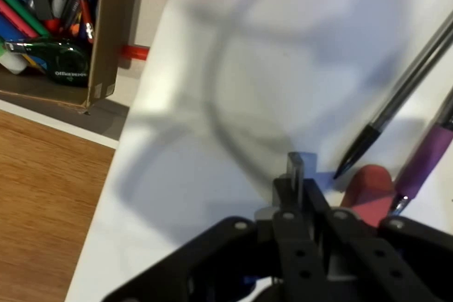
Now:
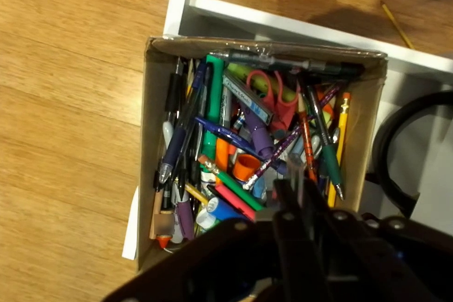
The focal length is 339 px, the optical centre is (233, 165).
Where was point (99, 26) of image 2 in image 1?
out of view
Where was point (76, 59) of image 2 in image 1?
out of view
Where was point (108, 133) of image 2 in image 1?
out of view
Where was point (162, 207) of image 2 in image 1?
out of view
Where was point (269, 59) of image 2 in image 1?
out of view
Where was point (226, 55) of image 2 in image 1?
out of view
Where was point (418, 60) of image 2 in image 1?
out of view
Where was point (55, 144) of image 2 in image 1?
out of view
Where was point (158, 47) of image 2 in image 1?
out of view
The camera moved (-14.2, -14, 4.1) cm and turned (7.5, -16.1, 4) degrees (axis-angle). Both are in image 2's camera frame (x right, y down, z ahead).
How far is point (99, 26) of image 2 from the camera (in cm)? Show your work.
In image 1: out of view, so can't triangulate
Depth by eye ≈ 85.2 cm
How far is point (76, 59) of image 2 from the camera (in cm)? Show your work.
In image 1: out of view, so can't triangulate
Depth by eye ≈ 88.1 cm
